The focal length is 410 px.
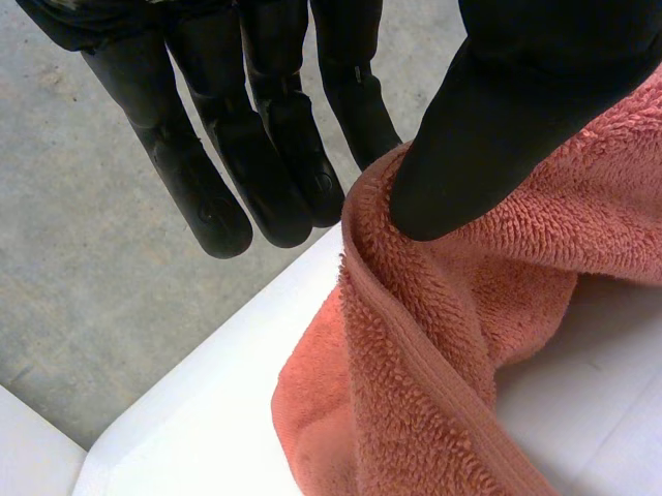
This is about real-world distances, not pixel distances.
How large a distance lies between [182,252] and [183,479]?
1.095 ft

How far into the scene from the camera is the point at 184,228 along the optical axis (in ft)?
2.012

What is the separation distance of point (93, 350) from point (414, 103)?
66.1 cm

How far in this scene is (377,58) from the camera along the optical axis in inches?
27.55

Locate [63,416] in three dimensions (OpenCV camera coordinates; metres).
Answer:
(-0.384, 0.238, 0.576)

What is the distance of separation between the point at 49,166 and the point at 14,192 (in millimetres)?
54

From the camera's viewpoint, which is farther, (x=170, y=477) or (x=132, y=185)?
(x=132, y=185)

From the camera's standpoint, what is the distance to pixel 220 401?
0.467m

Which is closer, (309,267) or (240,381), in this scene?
(240,381)

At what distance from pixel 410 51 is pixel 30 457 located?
818 millimetres

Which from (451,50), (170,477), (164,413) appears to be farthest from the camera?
(451,50)

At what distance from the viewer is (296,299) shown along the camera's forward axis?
56.6cm

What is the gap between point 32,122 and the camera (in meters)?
0.532

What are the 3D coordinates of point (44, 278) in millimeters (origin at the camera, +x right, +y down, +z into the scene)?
(-395, 37, 553)

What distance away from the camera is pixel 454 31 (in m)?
0.751

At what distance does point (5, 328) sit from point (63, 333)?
0.221ft

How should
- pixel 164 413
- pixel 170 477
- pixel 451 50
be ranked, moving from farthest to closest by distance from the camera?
pixel 451 50
pixel 164 413
pixel 170 477

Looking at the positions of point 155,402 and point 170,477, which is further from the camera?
point 155,402

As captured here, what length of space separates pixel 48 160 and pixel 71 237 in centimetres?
10.6

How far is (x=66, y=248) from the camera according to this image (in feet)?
1.836

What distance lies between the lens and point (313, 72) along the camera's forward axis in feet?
2.171

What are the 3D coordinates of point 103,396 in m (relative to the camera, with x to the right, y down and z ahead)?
(-0.336, 0.214, 0.593)

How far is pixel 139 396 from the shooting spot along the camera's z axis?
607mm
